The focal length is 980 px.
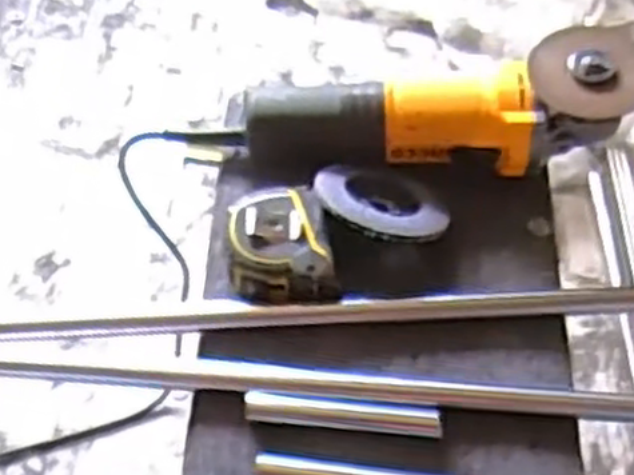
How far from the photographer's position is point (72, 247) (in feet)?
3.853

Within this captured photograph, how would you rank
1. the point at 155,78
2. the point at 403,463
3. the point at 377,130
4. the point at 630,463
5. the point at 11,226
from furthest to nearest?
the point at 155,78 > the point at 11,226 > the point at 630,463 > the point at 377,130 > the point at 403,463

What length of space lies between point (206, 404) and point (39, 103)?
2.520 ft

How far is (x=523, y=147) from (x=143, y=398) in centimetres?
55.1

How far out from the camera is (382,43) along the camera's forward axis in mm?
1336

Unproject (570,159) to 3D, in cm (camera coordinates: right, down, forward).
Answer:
(31.0, -9.5, 121.2)

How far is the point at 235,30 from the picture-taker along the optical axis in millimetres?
1367

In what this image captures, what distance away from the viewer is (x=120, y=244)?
46.26 inches

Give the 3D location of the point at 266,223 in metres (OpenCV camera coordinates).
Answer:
(-0.034, -0.009, 0.663)

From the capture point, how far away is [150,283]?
1145 mm

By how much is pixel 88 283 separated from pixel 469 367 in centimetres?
61.9

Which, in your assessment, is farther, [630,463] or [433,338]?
[630,463]

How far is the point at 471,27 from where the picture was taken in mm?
1319

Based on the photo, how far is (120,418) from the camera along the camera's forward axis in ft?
3.446

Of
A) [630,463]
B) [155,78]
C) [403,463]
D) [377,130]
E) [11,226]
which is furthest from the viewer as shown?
[155,78]

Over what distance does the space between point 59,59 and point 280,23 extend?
1.019ft

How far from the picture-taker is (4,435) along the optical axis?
103.2cm

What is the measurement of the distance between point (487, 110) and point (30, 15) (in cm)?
89.6

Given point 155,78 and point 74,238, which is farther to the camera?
point 155,78

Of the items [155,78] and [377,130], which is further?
[155,78]

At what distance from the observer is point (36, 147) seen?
1243 millimetres

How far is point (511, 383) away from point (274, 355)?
15.8cm

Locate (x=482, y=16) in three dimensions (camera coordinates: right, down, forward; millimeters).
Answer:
(225, -300, 1346)
